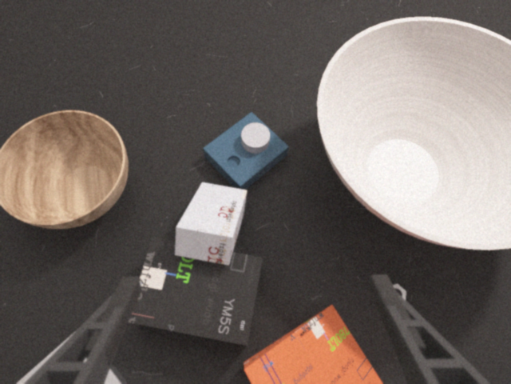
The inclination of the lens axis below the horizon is 67 deg.
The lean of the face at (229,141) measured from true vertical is 90 deg.
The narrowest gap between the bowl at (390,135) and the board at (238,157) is 4.9 centimetres.
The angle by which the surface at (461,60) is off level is 61 deg.
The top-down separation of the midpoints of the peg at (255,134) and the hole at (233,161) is 3.1 centimetres.
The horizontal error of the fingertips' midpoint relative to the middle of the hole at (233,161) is 13.7 centimetres.
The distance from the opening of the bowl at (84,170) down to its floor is 5.2 centimetres.
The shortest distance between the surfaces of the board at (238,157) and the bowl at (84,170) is 7.0 centimetres.
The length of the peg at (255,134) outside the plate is 1.2 centimetres.
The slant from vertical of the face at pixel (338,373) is 43 deg.
